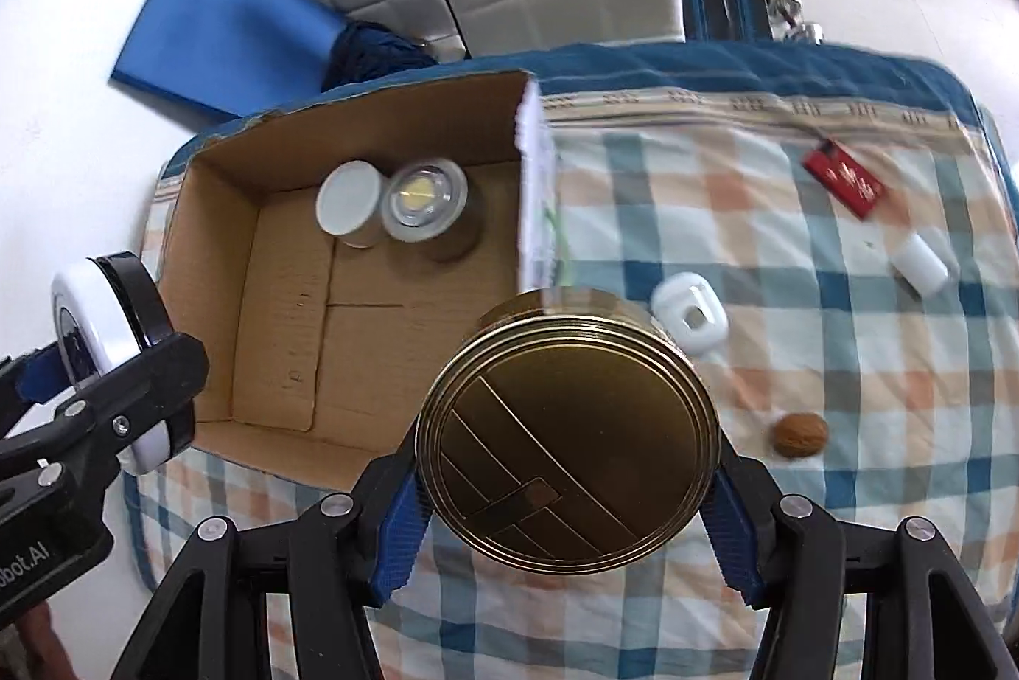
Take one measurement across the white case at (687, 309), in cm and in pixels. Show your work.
Real size ≈ 5.8 cm
Endpoints: (667, 278), (714, 349)
Size in pixels = √((714 - 667)² + (349 - 278)²) = 85 px
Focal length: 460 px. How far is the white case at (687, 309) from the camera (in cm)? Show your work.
Distance from the camera = focal length × real size / size in pixels = 460 × 5.8 / 85 = 31.4 cm
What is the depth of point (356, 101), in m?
0.273
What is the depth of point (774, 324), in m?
0.298
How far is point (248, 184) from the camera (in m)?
0.375
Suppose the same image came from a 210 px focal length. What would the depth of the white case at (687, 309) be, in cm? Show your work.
Distance from the camera = focal length × real size / size in pixels = 210 × 5.8 / 85 = 14.3 cm
